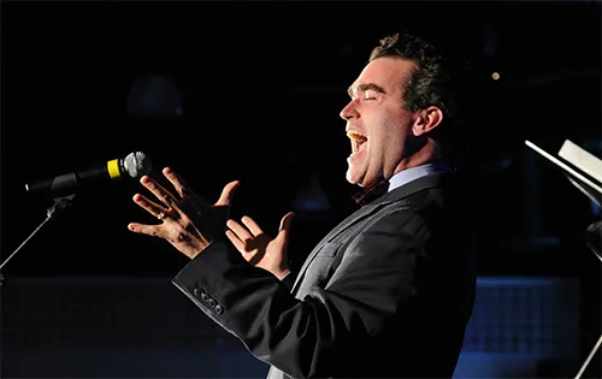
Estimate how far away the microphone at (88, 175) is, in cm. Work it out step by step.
Edge pixels: (28, 192), (148, 157)
True span parallel to the image plane ≈ 19.5 cm
Span in the image = sqrt((148 - 28)^2 + (192 - 157)^2) = 125 px
Focal length ≈ 4570 px
Distance = focal length * true span / span in the image = 4570 * 19.5 / 125 = 712.9 cm
